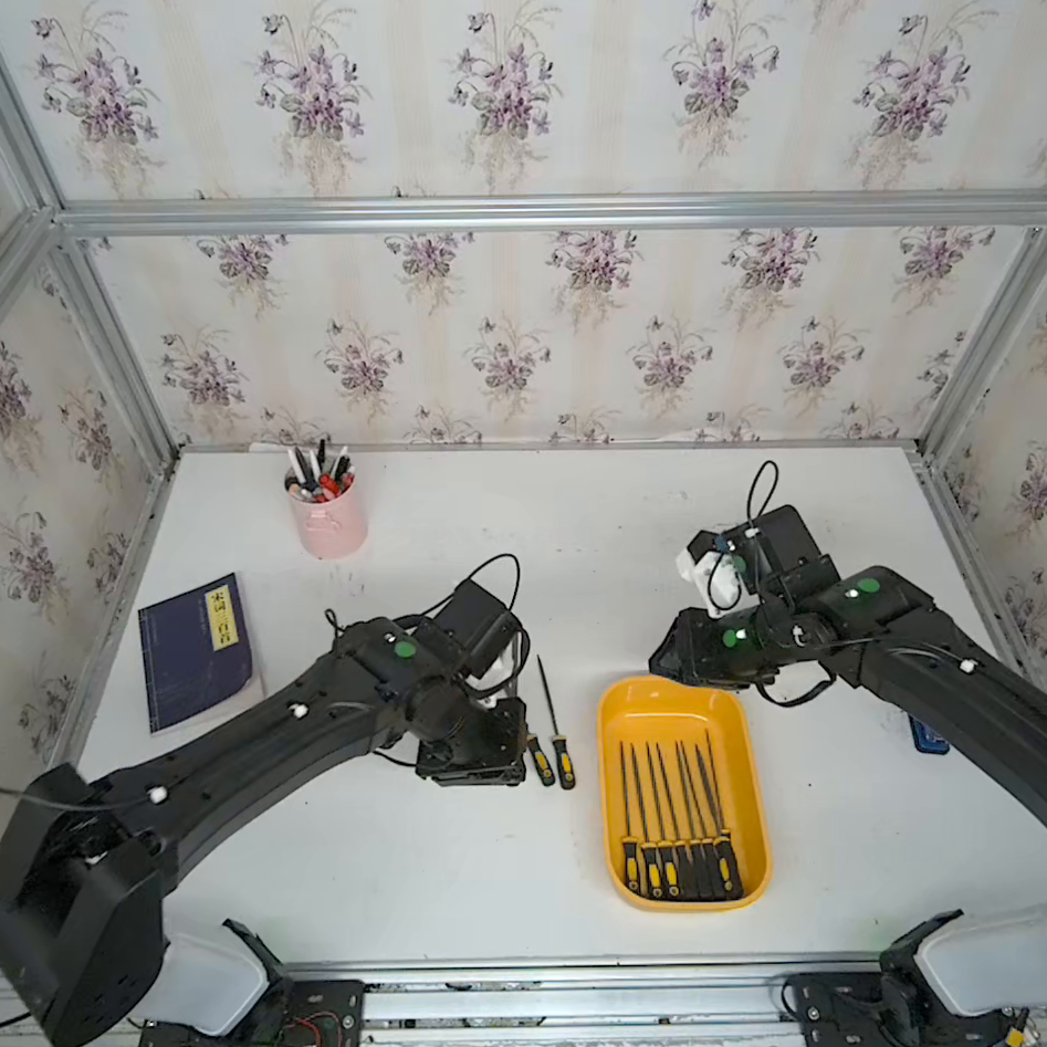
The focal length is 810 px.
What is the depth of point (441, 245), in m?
1.028
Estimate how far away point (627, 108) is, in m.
0.912
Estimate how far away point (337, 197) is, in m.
0.972
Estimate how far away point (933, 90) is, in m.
0.893
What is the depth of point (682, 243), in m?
1.036
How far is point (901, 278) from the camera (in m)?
1.070
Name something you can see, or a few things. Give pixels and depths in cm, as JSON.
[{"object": "pink pen cup", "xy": [335, 527], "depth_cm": 103.8}, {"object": "dark blue notebook", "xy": [195, 640], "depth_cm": 100.2}, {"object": "pens in cup", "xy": [315, 478], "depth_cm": 106.3}]
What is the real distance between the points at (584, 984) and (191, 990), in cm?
38.2
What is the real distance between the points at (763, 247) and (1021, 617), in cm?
60.3
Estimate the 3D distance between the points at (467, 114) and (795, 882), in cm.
90.2
